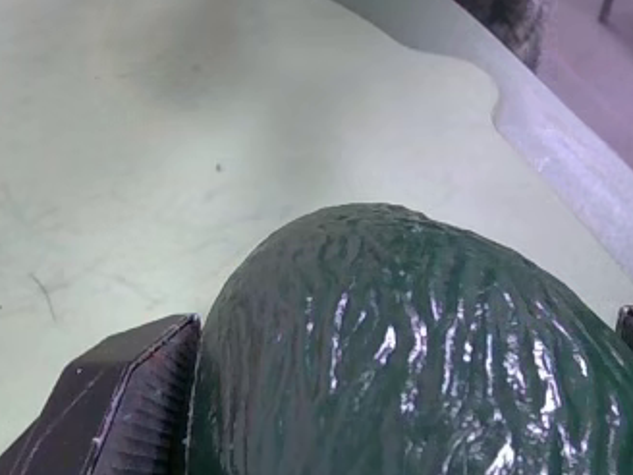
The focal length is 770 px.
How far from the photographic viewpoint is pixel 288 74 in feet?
0.67

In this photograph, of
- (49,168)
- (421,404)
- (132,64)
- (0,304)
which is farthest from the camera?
(132,64)

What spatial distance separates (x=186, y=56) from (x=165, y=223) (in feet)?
0.22

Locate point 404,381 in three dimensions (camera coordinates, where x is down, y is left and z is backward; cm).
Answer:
(1.3, -0.8, -6.8)

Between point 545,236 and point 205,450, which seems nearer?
point 205,450

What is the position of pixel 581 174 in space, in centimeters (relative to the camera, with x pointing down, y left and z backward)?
(-1.4, -6.1, -17.1)

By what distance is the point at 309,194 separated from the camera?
6.53 inches

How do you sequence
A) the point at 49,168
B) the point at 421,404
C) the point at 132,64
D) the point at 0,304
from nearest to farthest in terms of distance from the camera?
the point at 421,404
the point at 0,304
the point at 49,168
the point at 132,64

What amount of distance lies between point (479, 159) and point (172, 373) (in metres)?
0.11

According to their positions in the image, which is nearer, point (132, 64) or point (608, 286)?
point (608, 286)

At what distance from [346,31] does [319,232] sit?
142 mm

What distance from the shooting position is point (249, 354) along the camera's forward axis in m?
0.08

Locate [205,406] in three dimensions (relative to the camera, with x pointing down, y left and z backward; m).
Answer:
(0.017, 0.011, -0.077)

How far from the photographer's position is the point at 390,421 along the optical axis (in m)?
0.07

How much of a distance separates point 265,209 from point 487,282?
0.09 meters

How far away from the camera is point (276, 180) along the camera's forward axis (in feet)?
0.56

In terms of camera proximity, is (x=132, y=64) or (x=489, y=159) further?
(x=132, y=64)

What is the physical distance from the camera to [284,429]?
6.8 centimetres

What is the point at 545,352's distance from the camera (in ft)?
0.23

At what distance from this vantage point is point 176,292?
14.4cm

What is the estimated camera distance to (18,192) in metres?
0.17

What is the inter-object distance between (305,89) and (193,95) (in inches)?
1.12
